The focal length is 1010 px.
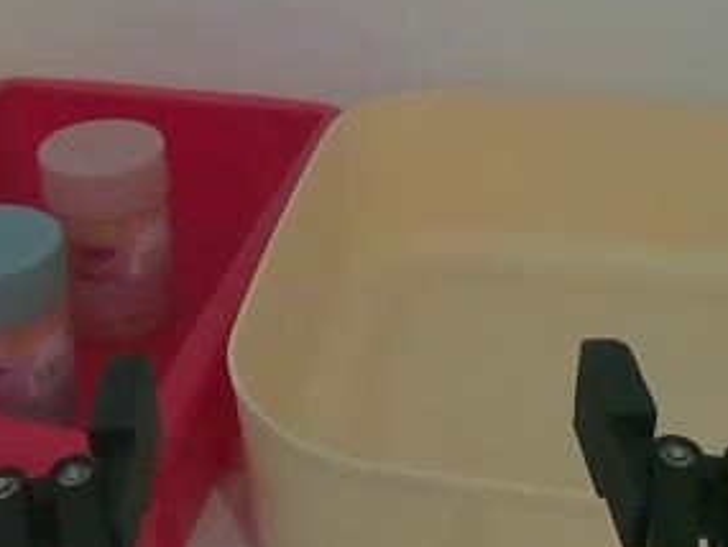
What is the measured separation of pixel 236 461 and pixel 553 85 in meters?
0.238

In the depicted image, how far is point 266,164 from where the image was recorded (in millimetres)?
453

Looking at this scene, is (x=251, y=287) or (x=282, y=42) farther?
(x=282, y=42)

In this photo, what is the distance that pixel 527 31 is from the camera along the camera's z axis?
46.7cm

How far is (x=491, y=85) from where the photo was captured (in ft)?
1.577

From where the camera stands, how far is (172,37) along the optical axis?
0.503 metres

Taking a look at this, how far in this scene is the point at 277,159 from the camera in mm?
450

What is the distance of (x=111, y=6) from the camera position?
19.70 inches

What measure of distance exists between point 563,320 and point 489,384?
50mm

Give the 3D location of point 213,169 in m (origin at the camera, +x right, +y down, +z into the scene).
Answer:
(-0.070, -0.048, 0.462)

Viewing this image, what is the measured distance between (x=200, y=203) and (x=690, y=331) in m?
0.223

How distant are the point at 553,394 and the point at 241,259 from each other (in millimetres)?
128

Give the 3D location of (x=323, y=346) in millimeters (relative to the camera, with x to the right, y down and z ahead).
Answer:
(-16, 27, 396)

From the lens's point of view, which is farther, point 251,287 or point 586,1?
point 586,1

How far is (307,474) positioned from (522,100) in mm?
226

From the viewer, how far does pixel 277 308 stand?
1.115 ft

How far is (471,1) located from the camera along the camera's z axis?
465 millimetres

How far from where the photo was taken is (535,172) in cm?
43.8

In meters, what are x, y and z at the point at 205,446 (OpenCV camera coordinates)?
(-0.049, 0.053, 0.319)

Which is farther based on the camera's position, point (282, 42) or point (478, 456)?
point (282, 42)

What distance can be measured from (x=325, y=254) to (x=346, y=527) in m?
0.158
